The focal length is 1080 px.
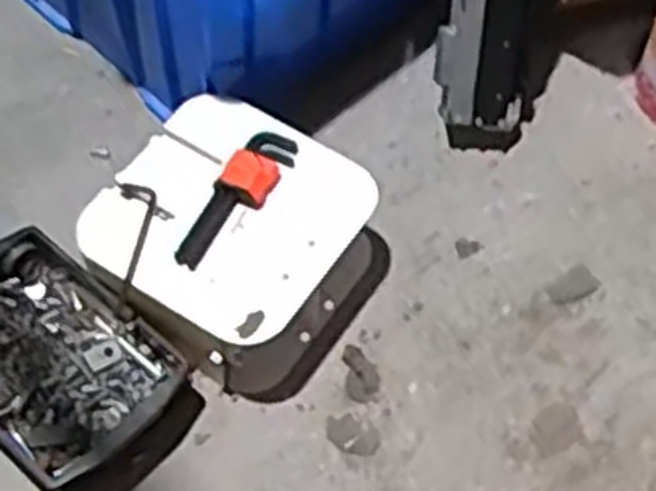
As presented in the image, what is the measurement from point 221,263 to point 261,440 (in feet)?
0.598

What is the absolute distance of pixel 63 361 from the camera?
1053 mm

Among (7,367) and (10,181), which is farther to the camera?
(10,181)

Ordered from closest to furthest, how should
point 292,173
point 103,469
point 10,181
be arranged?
point 103,469
point 292,173
point 10,181

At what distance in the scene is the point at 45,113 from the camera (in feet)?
4.095

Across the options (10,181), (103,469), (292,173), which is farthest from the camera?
(10,181)

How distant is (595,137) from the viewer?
1279mm

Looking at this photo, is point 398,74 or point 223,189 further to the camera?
point 398,74

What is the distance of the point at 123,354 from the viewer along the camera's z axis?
3.523 ft

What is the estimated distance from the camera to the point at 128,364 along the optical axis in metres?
1.069

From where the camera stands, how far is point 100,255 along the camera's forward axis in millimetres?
1054

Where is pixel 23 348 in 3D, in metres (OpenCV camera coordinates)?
(-0.297, 0.101, 1.055)

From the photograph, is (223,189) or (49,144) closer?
(223,189)

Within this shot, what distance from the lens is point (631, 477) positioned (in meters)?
1.058

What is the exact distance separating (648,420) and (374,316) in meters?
0.302

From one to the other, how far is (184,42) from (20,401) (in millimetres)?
403

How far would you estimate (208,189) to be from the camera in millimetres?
1102

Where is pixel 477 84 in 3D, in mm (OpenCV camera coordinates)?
(171, -183, 1249)

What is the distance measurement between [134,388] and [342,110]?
452mm

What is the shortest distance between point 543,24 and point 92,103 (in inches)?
21.25

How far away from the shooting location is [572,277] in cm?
118.2

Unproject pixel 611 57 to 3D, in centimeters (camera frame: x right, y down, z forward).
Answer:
(34.9, -23.1, 134.8)

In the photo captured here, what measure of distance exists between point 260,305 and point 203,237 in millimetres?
94
